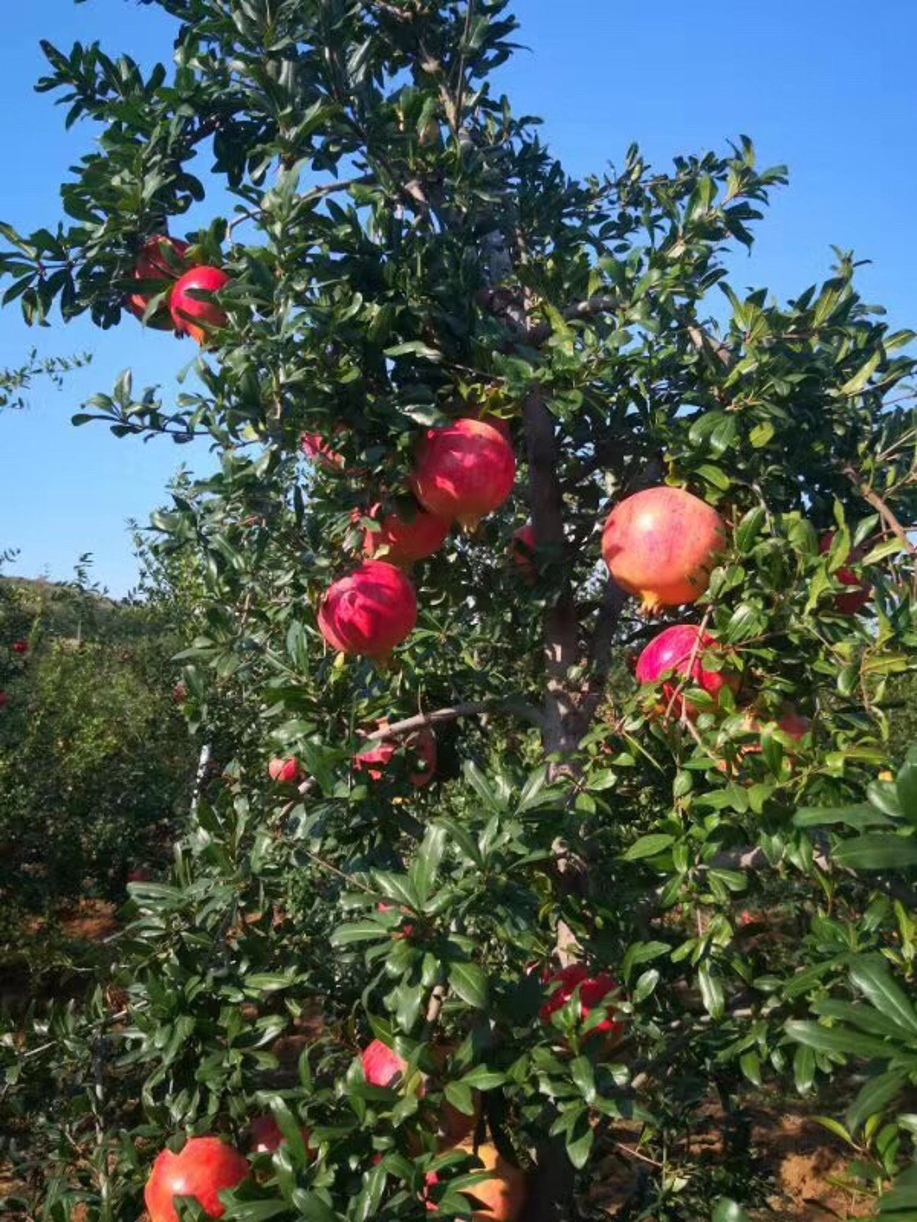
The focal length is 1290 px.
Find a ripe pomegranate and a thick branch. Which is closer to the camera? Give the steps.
Ripe pomegranate: at (662, 546), depth ≈ 99.3 cm
Thick branch: at (454, 717), depth ≈ 124.3 cm
Comparison: 99.3 < 124.3
Closer to the camera: ripe pomegranate
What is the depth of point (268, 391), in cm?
95.8
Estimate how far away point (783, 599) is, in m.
0.948
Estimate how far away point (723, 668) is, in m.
0.971
